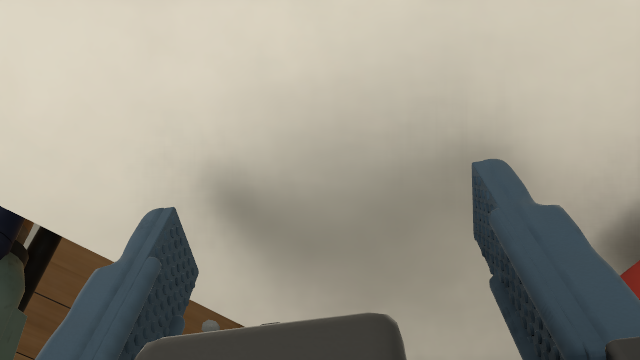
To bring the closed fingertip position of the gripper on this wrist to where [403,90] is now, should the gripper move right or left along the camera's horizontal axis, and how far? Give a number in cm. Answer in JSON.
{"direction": "right", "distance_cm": 2.9}

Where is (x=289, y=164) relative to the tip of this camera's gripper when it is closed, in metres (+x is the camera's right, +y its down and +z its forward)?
(-0.014, -0.020, 0.032)

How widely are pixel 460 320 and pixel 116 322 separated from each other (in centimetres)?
16.9

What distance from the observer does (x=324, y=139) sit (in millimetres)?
185

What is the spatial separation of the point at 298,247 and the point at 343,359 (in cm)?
16.1

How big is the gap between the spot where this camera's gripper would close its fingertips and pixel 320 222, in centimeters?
4.5

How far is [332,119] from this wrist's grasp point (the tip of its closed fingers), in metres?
0.043

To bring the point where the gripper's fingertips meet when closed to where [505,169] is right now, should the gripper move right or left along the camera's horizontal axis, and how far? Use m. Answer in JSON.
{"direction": "right", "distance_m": 0.052}

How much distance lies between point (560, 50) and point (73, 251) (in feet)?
3.985

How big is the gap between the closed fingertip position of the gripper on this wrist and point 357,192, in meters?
0.041

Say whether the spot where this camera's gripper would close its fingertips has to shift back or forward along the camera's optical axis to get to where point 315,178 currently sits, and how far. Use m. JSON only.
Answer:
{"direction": "forward", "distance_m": 0.035}

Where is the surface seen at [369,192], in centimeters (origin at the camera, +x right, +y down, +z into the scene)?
(2.0, 0.5, 19.6)

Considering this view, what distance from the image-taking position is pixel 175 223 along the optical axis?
15.2 cm

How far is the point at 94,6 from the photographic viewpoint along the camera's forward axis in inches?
6.36

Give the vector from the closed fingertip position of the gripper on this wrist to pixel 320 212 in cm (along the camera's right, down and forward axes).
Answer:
(-0.2, 0.0, 4.3)

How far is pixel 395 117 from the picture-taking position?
7.09 inches

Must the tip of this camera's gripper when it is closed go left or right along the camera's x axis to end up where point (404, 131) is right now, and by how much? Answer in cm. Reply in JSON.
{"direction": "right", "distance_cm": 3.0}

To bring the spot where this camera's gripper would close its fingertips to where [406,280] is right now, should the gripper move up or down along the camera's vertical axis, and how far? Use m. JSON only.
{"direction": "down", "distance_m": 0.033}

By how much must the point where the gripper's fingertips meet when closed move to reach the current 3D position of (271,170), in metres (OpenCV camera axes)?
(-0.021, -0.017, 0.033)

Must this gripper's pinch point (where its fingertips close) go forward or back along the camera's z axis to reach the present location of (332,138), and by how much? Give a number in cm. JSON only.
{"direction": "forward", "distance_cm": 2.7}
